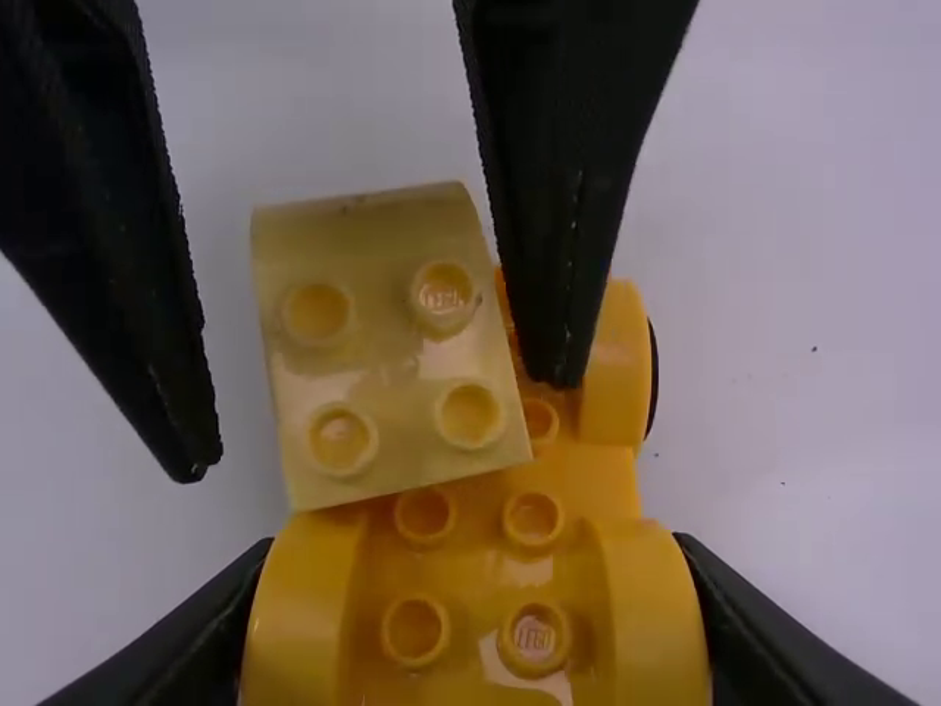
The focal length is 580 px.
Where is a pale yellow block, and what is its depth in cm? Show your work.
Position in the image: (375, 386)
Edges: (352, 196), (412, 486)
Size in pixels = sqrt((412 - 352)^2 + (486 - 196)^2) = 296 px
Actual size ≈ 4.1 cm
Depth = focal length * actual size / size in pixels = 580 * 4.1 / 296 = 8.0 cm
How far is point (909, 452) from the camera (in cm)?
11.6
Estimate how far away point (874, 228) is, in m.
0.153
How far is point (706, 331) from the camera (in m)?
0.133
